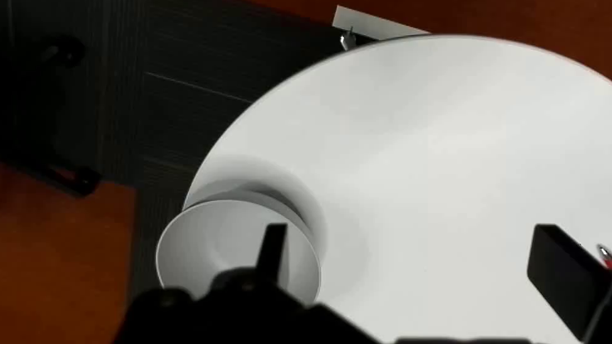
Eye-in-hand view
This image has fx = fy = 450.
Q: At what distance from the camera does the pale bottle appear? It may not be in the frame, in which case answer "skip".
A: skip
